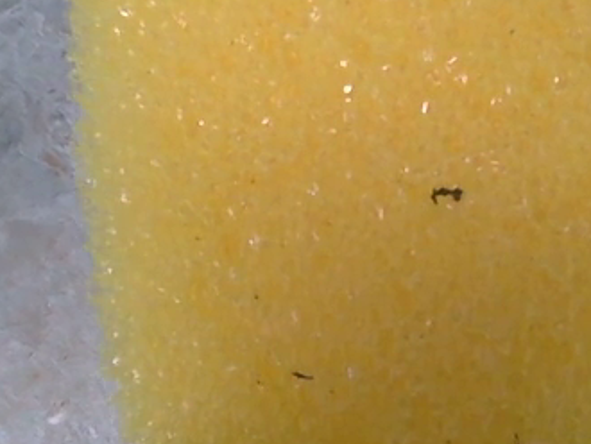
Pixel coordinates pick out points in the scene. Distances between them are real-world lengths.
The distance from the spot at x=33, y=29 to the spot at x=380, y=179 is 14 centimeters.
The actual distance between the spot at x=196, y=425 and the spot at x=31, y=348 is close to 12 centimeters.
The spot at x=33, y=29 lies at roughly 19 centimeters from the camera.
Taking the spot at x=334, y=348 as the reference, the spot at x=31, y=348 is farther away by 11 centimeters.
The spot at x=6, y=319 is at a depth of 19 centimeters.
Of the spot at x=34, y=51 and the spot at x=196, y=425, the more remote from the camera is the spot at x=34, y=51.
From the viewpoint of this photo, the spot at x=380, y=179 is 7 centimeters away.
